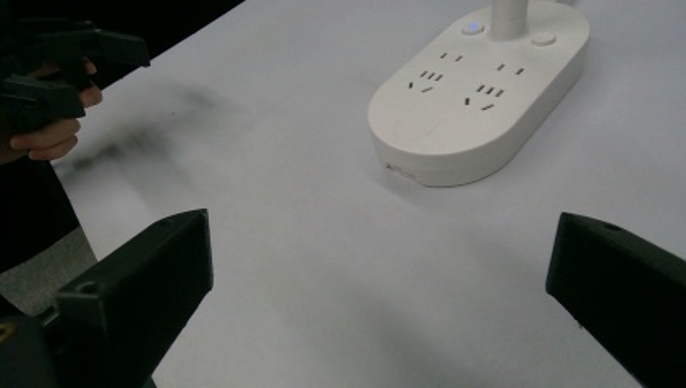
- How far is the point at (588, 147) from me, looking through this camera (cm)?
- About 20.7 cm.
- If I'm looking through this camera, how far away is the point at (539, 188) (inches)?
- About 7.9 in.
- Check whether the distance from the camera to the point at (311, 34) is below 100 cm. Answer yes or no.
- Yes.
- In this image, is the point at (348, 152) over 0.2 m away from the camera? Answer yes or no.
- Yes.
